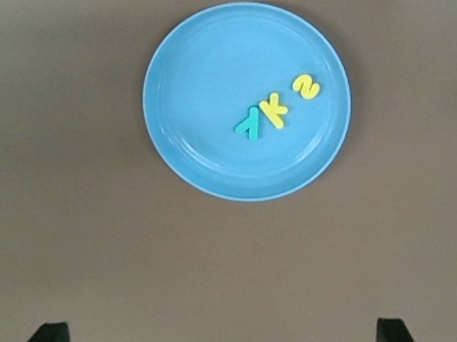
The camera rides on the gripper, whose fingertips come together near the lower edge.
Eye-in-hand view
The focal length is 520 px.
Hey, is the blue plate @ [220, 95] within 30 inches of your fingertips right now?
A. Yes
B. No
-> A.
